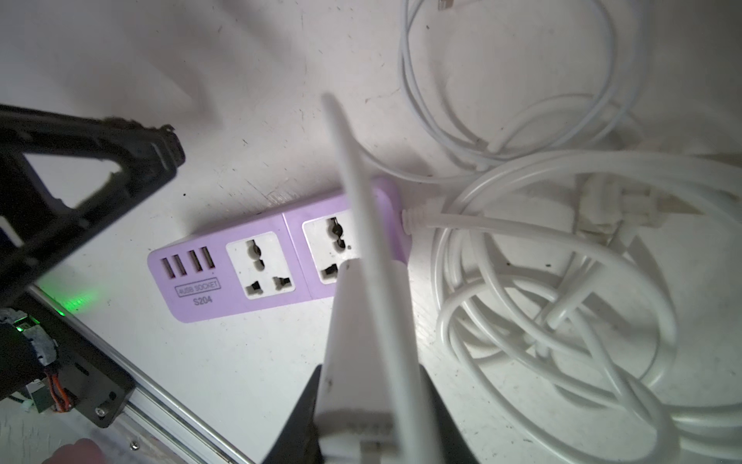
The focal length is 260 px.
camera range to the power strip (m): 0.145
width (the power strip) (m): 0.049
